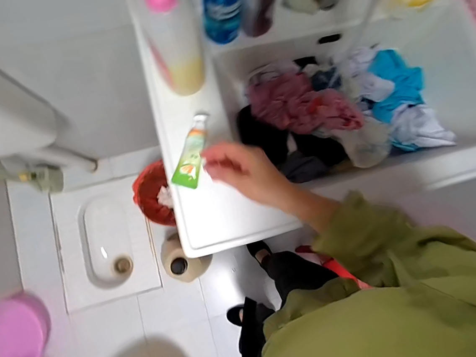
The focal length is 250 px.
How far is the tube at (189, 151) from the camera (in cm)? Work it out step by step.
Edge pixels: (202, 112), (183, 186)
Physical size: about 13.5 cm
Size in pixels = sqrt((202 - 183)^2 + (186 - 112)^2) = 76 px
Distance = focal length * physical size / size in pixels = 250 * 13.5 / 76 = 44.4 cm
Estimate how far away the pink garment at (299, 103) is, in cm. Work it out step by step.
Edge pixels: (251, 113), (352, 103)
Physical size: about 20.8 cm
Size in pixels = sqrt((352 - 251)^2 + (113 - 103)^2) = 101 px
Distance = focal length * physical size / size in pixels = 250 * 20.8 / 101 = 51.5 cm
